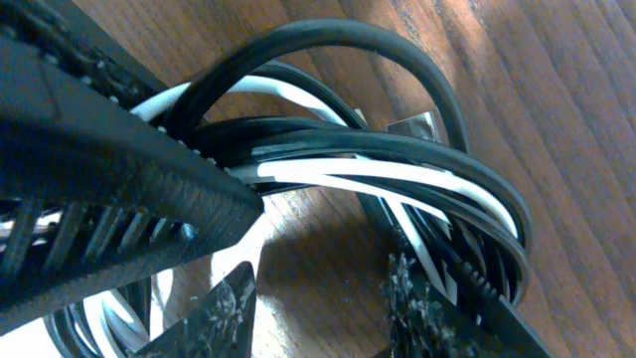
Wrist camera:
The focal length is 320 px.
[request] distance from camera to the surface at (338, 217)?
A: 10.0cm
B: 21.1cm
C: 4.7cm
D: 44.5cm
[reply] A: 10.0cm
[request] Which is the more distant of the surface at (492, 268) and the surface at (352, 288)?
A: the surface at (492, 268)
B: the surface at (352, 288)
[reply] B: the surface at (352, 288)
[request] Does the camera see the surface at (439, 303) from a shorter distance than the surface at (521, 137)?
A: No
B: Yes
[reply] B: Yes
[request] What's the range from the camera to the surface at (260, 279)?
A: 21.9cm
B: 47.0cm
C: 10.2cm
[reply] C: 10.2cm
[request] From this vantage point, how far off is the surface at (613, 143)?
A: 19.9cm
B: 9.5cm
C: 28.8cm
D: 13.7cm
[reply] B: 9.5cm
